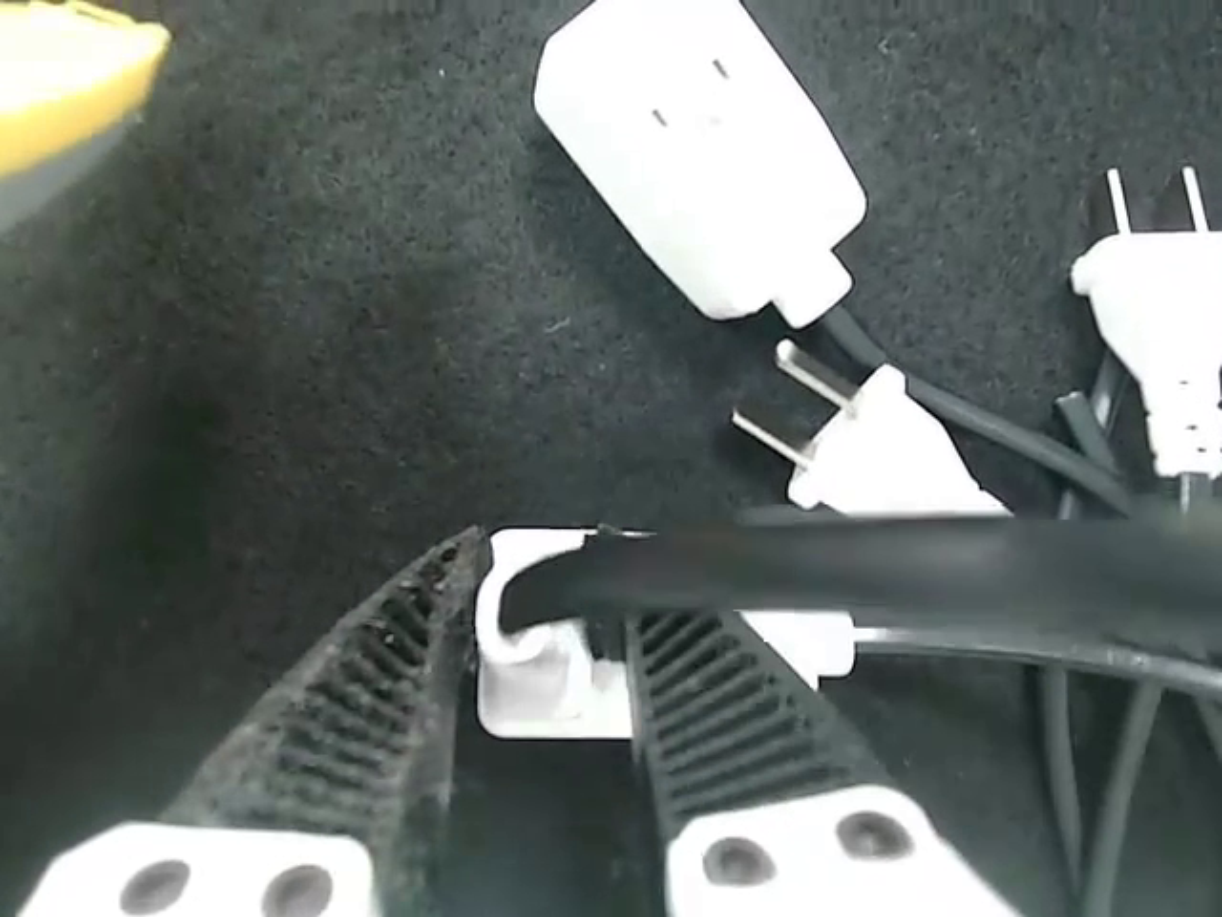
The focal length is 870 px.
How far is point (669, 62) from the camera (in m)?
0.125
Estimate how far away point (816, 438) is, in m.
0.141
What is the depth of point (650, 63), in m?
0.125
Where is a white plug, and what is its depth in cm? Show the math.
Pixel: (673, 104)
Endpoints: (623, 224), (801, 86)
Span in pixels = √((801 − 623)² + (224 − 86)²) = 225 px
Real span ≈ 3.3 cm
Depth = focal length × real span / span in pixels = 870 × 3.3 / 225 = 12.8 cm
